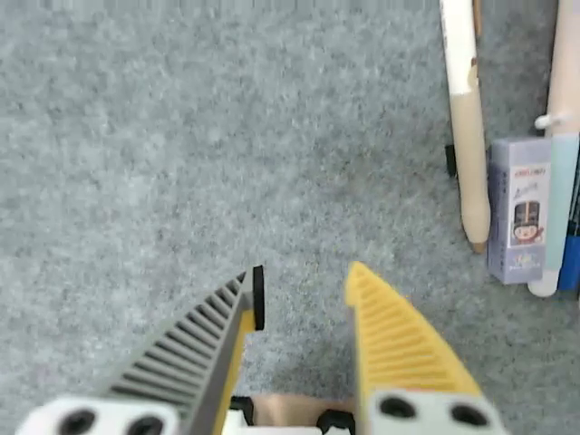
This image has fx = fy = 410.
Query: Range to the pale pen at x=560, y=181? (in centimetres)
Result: 15.5 cm.
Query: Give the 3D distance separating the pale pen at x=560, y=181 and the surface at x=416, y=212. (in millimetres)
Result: Around 53 mm, point to point.
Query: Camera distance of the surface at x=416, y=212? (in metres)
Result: About 0.167 m.
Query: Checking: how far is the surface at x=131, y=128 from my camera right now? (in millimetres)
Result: 152 mm, roughly.
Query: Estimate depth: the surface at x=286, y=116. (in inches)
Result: About 6.0 in.
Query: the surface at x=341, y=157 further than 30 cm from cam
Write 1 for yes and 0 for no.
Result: 0
